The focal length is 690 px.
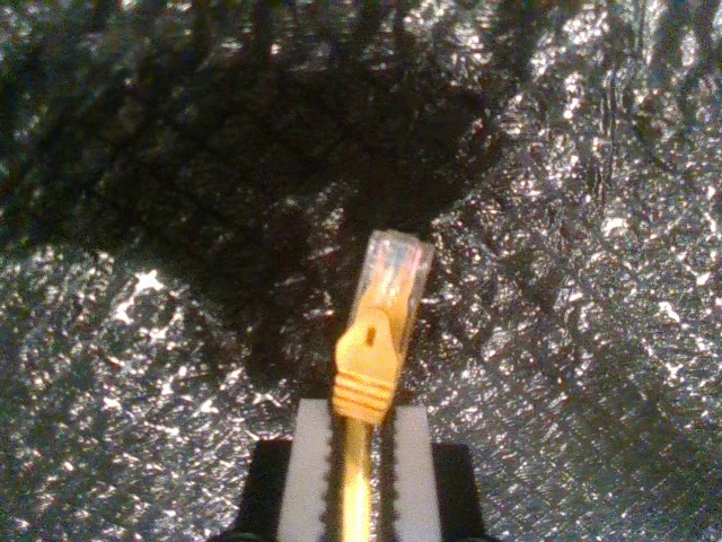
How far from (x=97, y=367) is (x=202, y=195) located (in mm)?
42

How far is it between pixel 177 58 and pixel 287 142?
23 millimetres

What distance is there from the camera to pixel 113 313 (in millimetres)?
133

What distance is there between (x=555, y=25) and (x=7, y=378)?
0.403ft

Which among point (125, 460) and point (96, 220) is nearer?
point (96, 220)

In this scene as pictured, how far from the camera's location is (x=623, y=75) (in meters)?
0.131

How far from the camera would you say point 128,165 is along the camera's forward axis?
120 mm

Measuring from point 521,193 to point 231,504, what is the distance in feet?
0.320

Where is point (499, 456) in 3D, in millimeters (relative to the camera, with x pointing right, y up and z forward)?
(33, -47, 174)

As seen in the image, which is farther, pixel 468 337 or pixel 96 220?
pixel 468 337

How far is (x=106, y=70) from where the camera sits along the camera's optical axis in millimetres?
112

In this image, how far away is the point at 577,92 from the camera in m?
0.131

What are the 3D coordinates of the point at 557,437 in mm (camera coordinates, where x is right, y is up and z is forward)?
(48, -43, 175)

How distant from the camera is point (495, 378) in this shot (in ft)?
0.530

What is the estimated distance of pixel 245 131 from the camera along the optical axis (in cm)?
12.2

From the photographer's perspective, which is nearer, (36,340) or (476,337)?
(36,340)

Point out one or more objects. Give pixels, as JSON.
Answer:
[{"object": "cable", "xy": [379, 338]}]

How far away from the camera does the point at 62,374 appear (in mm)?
136
